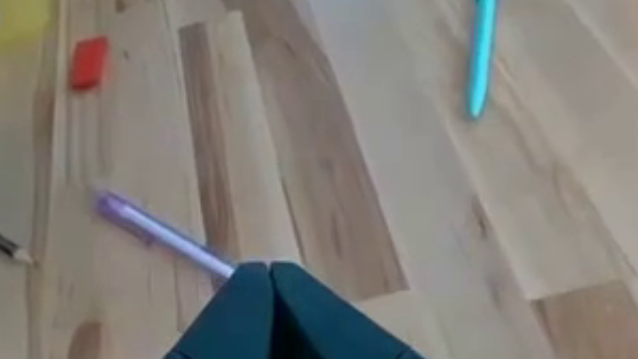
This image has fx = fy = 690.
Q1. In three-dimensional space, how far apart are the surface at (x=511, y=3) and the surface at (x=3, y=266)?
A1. Straight line: 32.4 cm.

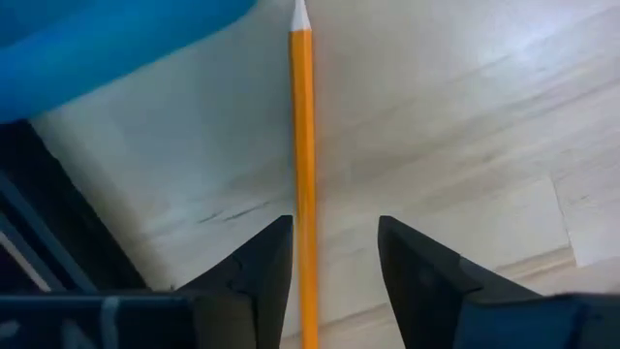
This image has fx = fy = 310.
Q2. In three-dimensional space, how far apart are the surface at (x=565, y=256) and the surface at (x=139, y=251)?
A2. Straight line: 16.3 cm.

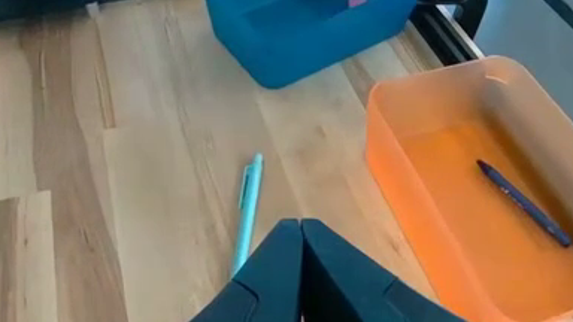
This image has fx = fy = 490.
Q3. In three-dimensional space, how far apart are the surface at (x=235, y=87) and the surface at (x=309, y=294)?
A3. Straight line: 36.5 cm.

